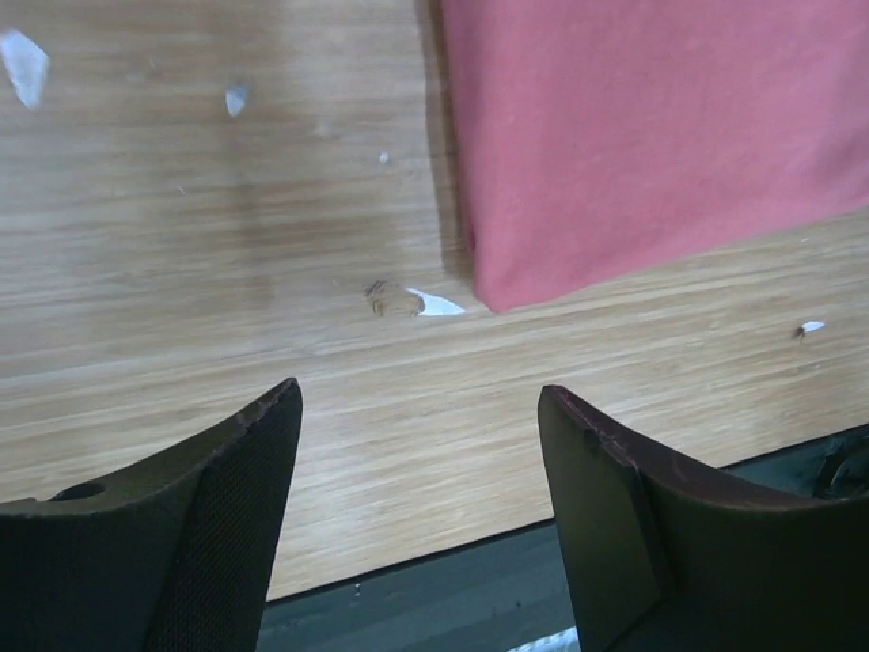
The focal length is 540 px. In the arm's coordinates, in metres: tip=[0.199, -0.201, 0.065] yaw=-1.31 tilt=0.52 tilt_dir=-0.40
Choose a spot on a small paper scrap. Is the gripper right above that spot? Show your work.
Small paper scrap: at (25, 61)
Spot straight below the gripper: (377, 319)
Gap right in the image ≈ -0.082 m
Gap up in the image ≈ 0.083 m
Image right, in the arm's axes = (cos(yaw), sin(yaw)) = (cos(-1.31), sin(-1.31)) = (0.258, -0.966)
Image up, in the arm's axes = (-sin(yaw), cos(yaw)) = (0.966, 0.258)
Move = gap right · image right + gap up · image up = -0.082 · (0.258, -0.966) + 0.083 · (0.966, 0.258) = (0.059, 0.101) m
Goal = tip + move = (0.199, -0.201) + (0.059, 0.101) = (0.258, -0.100) m
Distance to move = √(0.059² + 0.101²) = 0.117 m
Lined up (within 0.02 m)? 0.117 ≥ 0.02, so no
